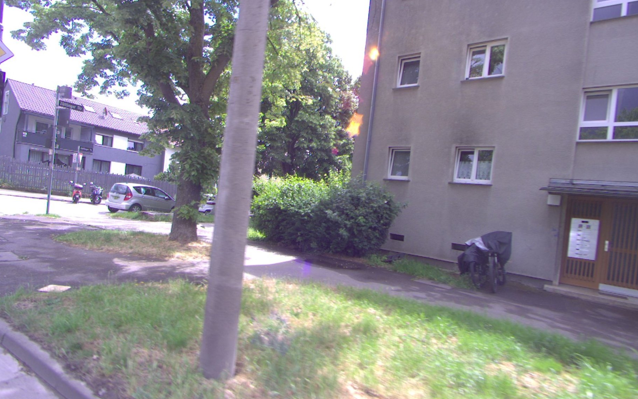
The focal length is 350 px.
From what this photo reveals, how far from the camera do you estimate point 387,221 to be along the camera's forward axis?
355 inches

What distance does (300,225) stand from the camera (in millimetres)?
9595

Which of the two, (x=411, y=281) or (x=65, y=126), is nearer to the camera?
(x=411, y=281)

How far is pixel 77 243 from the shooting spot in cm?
674

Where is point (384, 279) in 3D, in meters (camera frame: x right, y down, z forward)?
(1.38, 1.62, 7.30)

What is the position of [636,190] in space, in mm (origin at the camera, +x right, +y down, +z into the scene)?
(6569, -171, 7270)

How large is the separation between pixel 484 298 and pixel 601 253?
394cm

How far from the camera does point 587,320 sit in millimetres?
5712

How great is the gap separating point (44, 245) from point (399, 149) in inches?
363

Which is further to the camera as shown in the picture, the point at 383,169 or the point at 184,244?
the point at 383,169

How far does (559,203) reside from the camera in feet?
27.0

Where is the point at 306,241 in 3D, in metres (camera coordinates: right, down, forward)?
(-0.34, 1.15, 9.74)

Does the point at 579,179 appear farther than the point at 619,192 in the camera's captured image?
Yes

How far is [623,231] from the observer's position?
8.00m

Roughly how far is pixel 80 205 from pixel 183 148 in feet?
55.5

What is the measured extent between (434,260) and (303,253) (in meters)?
3.78

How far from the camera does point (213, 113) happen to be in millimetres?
8601

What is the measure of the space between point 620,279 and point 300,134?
62.5 feet

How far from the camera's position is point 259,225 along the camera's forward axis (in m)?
11.4

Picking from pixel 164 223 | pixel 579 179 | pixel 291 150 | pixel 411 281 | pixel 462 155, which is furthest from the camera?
pixel 291 150

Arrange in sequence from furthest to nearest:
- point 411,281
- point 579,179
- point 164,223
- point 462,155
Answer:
1. point 164,223
2. point 462,155
3. point 579,179
4. point 411,281

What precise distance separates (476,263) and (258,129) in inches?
261

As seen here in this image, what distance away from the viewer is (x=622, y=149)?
25.6ft
